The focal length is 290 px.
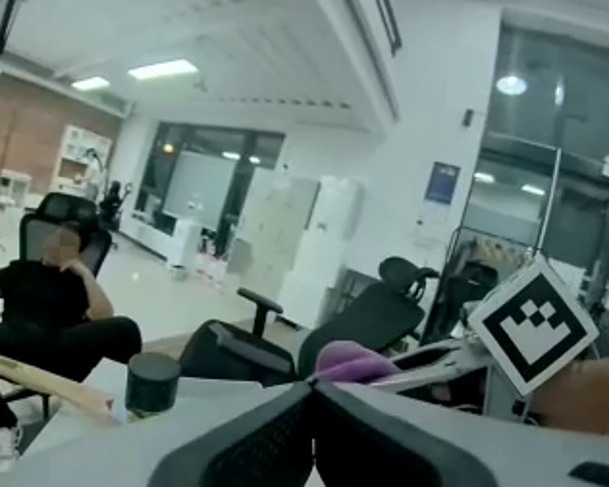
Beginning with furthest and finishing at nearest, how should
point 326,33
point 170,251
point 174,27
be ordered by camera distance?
point 170,251 > point 174,27 > point 326,33

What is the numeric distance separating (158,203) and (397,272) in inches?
192.97

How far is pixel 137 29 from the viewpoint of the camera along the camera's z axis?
250.1 centimetres

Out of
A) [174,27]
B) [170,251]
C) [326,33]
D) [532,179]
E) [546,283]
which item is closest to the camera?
[546,283]

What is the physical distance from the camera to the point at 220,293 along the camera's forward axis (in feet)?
12.300

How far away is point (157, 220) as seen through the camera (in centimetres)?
500.4

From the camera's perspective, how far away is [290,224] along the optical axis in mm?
3274

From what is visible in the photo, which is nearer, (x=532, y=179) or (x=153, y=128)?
(x=532, y=179)

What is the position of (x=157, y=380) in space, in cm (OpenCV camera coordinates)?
(-8.7, 8.1, 15.3)

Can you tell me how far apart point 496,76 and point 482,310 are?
13.713 feet

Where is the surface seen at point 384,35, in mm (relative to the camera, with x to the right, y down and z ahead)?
(679, -1771, 2120)

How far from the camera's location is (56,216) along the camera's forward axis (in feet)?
4.174

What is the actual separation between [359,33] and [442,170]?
5.669 ft

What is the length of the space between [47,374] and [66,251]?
130.0 cm

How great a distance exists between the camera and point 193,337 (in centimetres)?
115.6

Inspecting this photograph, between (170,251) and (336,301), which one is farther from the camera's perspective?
(170,251)

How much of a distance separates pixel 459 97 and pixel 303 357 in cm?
331.7

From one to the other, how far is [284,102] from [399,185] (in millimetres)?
2036

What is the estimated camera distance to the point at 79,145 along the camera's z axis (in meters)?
4.361

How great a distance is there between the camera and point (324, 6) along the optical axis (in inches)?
58.82

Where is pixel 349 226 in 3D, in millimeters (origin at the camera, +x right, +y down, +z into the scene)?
(501, -192, 3189)

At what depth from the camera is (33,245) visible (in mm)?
1173

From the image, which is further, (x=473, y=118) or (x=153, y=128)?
(x=153, y=128)
